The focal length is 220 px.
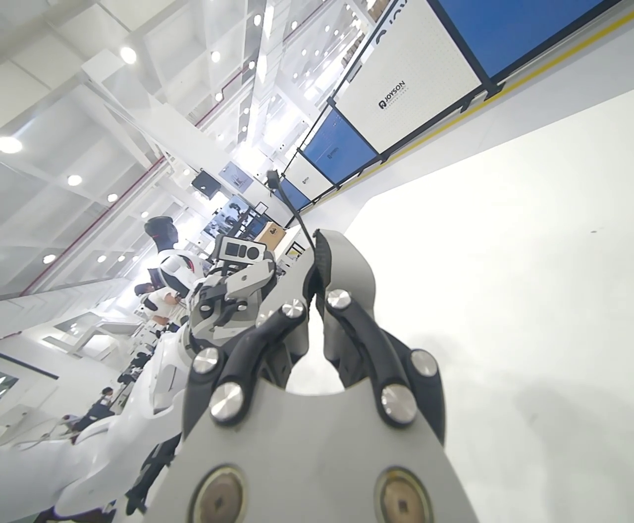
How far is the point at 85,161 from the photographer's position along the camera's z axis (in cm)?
385.5

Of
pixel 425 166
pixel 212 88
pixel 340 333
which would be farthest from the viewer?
pixel 212 88

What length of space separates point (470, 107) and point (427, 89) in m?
0.46

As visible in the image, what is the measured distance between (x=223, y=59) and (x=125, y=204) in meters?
3.59

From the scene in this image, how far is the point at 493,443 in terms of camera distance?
0.580 feet

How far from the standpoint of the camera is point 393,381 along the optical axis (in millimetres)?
61

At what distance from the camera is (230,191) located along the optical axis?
14.248 ft

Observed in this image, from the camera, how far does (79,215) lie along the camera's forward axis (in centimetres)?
431.1

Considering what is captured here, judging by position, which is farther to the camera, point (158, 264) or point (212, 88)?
point (212, 88)

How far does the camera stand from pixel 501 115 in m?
1.73

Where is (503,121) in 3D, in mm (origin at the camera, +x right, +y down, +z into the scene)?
(1300, -933, 1661)

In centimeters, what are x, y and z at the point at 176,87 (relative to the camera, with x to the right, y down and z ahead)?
(-283.4, -288.7, 402.9)

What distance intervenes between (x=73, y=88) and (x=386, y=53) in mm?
3941

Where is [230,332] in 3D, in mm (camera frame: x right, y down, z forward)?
(-103, 89, 225)

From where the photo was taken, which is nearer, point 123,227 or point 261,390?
point 261,390

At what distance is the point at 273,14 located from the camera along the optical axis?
416.8 cm

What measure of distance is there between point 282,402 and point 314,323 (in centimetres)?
47.0

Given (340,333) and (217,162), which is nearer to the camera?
(340,333)

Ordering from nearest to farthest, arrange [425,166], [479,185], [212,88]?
[479,185] < [425,166] < [212,88]

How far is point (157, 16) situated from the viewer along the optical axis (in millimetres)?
3101

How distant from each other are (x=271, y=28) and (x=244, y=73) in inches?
42.01

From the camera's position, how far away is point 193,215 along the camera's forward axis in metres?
5.37

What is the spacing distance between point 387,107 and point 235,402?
10.421 feet
